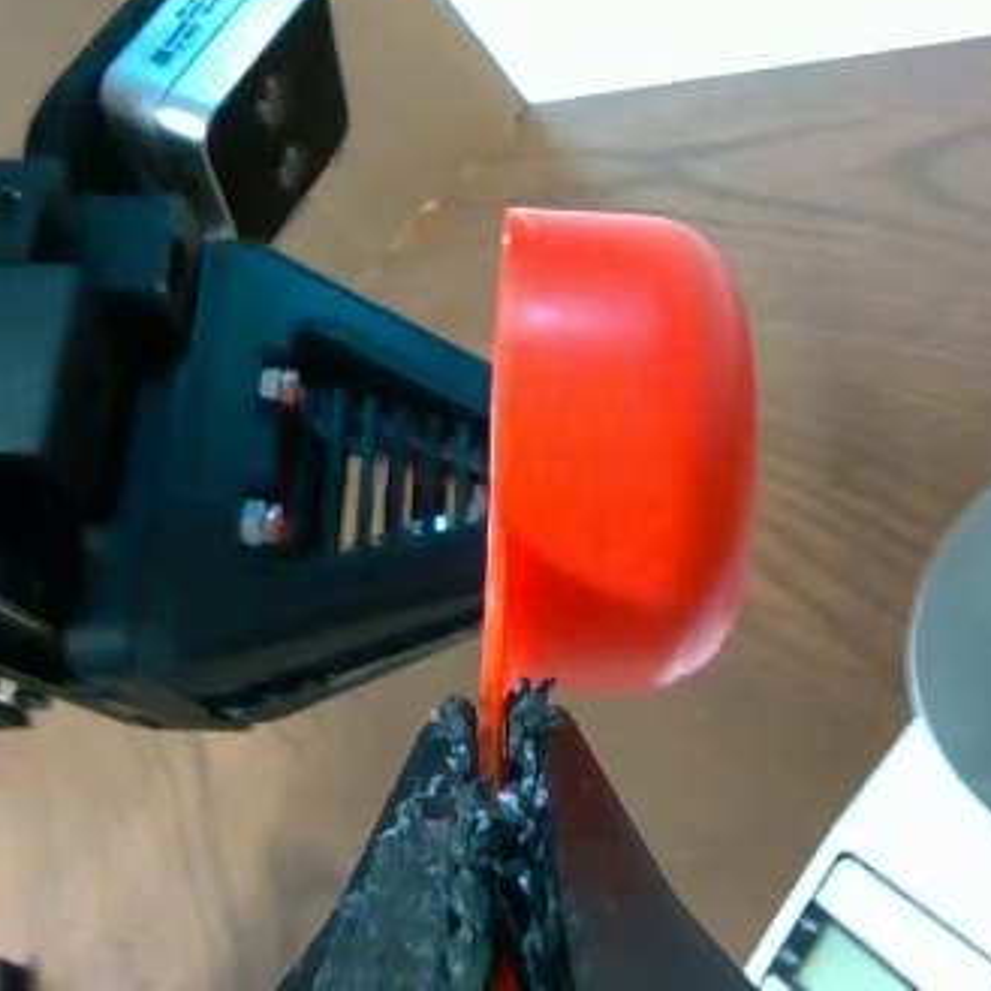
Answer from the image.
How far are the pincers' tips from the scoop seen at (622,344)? 0.048 m
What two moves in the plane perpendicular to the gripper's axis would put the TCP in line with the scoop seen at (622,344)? right by 0.016 m / up by 0.038 m
